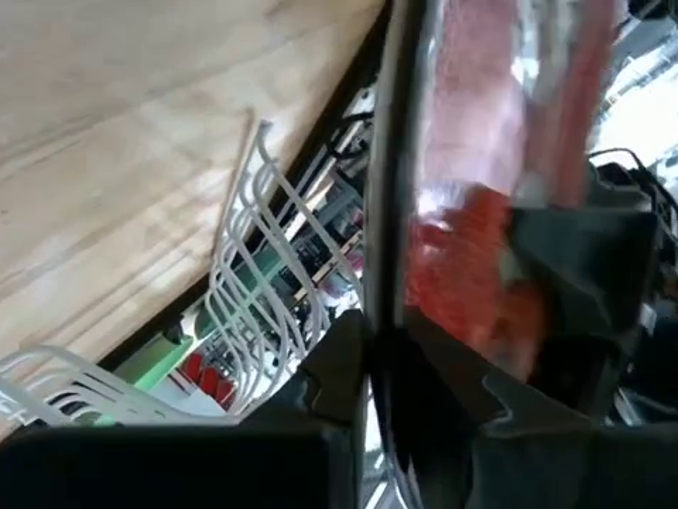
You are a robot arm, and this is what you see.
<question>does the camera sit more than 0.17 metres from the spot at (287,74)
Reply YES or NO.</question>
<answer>YES.</answer>
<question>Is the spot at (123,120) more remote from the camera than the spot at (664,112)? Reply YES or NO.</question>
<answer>NO.</answer>
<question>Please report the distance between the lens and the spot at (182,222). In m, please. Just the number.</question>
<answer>0.429</answer>
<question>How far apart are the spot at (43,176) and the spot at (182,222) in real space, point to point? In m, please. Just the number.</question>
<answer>0.225</answer>
